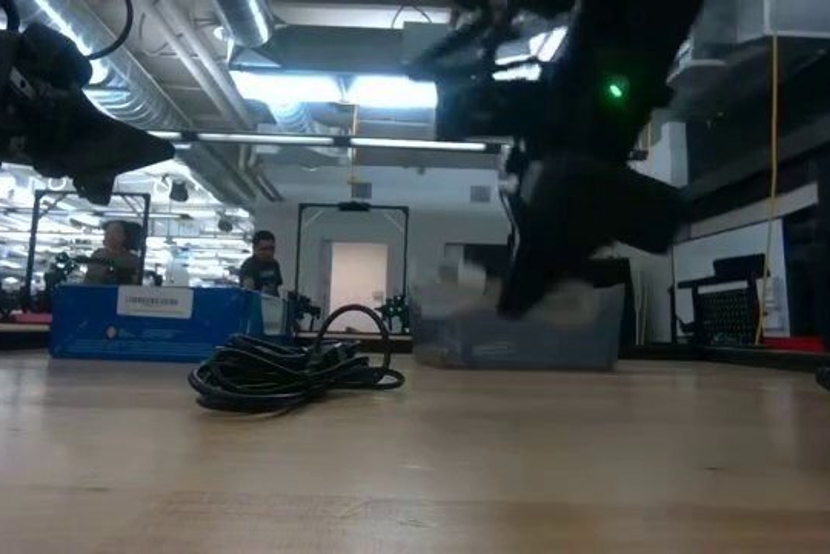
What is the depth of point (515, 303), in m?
0.30
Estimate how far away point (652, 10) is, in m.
0.23
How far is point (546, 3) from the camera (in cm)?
23.7
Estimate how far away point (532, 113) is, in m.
0.25
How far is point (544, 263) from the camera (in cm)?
28.4
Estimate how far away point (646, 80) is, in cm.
24.5
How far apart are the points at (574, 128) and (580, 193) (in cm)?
7.2
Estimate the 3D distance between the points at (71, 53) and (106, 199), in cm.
12.7
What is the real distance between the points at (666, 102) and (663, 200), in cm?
8.3
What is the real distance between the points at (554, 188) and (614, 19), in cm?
10.6
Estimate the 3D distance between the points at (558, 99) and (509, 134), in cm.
2.9
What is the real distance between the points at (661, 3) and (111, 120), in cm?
38.6
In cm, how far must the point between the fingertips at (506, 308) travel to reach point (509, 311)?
1.0
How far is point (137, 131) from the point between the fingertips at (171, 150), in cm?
2.8
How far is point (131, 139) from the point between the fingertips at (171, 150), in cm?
3.0
